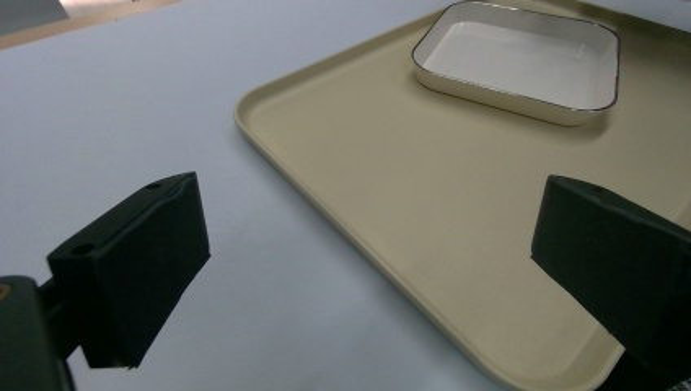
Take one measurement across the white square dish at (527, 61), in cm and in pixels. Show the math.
True size: about 16.6 cm
Edges: (417, 44), (616, 80)
Size in the image = sqrt((616 - 417)^2 + (80 - 44)^2) = 202 px
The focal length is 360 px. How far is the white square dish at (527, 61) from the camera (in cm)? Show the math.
Distance = focal length * true size / size in the image = 360 * 16.6 / 202 = 29.6 cm
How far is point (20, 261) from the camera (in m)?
0.190
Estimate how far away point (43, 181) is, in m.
0.227
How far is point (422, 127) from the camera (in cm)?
25.7
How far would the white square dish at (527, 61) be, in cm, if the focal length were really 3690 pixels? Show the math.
Distance = focal length * true size / size in the image = 3690 * 16.6 / 202 = 303.2 cm
